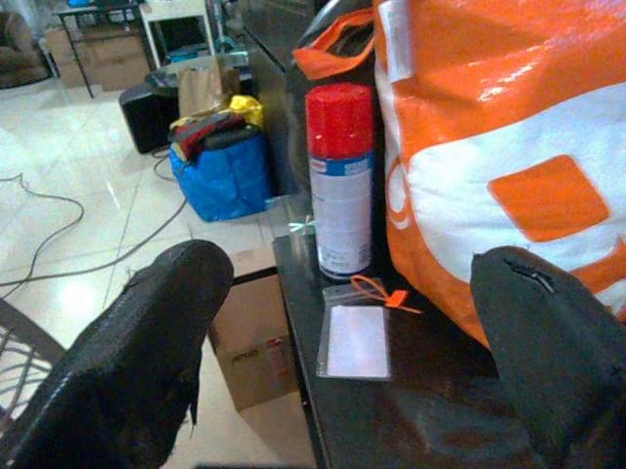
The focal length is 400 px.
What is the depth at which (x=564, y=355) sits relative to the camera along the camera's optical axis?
6.7 centimetres

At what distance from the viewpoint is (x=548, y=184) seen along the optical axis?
0.249 metres

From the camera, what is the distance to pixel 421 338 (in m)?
0.364

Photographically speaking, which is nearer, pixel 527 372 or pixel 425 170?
pixel 527 372

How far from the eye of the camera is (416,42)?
254 millimetres

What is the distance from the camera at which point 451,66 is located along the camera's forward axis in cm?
24.7

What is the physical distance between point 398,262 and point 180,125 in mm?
1309

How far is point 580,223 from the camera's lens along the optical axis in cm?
26.1

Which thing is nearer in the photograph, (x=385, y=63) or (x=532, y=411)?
(x=532, y=411)

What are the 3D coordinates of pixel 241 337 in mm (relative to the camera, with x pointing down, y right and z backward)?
(213, -164, -832)

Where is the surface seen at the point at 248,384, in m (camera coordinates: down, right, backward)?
(0.332, -0.158, -0.885)

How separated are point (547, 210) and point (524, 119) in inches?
2.48

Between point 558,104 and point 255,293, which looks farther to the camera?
point 255,293

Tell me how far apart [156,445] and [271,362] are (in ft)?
2.739

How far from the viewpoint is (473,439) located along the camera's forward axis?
0.958ft

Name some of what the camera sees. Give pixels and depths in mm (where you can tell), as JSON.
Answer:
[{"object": "red-capped spray can", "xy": [340, 181], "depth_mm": 366}, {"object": "clear plastic card sleeve", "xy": [357, 340]}]

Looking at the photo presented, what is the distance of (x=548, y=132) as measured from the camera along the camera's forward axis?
23.6 centimetres
